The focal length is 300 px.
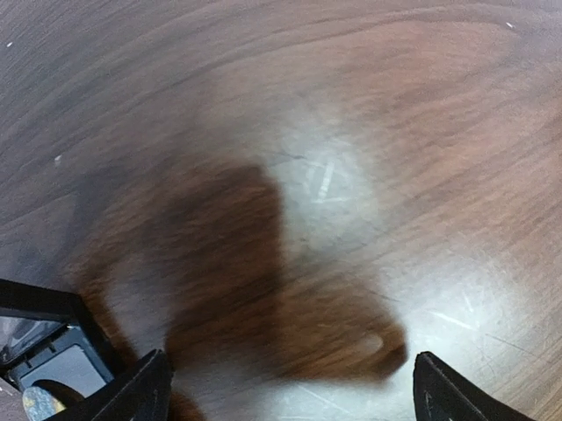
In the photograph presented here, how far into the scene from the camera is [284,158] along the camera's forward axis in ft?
0.308

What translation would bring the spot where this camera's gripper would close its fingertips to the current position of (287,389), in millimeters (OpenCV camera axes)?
(-1, 11, 5)

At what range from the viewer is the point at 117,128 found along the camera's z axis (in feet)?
0.299

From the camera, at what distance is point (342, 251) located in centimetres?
9.6

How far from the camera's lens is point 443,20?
9.3 centimetres

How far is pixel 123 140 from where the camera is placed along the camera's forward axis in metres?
0.092

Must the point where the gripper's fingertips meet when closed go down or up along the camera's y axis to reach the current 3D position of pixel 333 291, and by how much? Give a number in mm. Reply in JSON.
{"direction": "up", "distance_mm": 28}

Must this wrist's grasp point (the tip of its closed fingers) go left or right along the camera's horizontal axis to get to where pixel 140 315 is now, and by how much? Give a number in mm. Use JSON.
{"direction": "left", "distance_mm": 55}

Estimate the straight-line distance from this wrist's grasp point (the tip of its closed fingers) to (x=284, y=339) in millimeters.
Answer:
12

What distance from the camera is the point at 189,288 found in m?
0.095

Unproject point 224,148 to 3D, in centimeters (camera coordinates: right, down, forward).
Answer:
(-2.1, -2.3, 9.3)

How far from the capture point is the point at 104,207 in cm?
9.3

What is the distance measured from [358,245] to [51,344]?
0.415 feet

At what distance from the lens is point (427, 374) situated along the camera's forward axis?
0.263 ft

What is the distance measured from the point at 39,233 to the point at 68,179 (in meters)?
0.028

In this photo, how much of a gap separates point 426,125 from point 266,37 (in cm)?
6.5

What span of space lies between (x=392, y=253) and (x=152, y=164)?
88mm

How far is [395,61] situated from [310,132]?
44mm

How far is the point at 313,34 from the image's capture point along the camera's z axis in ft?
0.302

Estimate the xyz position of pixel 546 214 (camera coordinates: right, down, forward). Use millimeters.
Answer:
(118, -2, 99)

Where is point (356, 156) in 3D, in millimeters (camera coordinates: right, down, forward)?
(22, -21, 95)

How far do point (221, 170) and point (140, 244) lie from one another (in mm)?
38
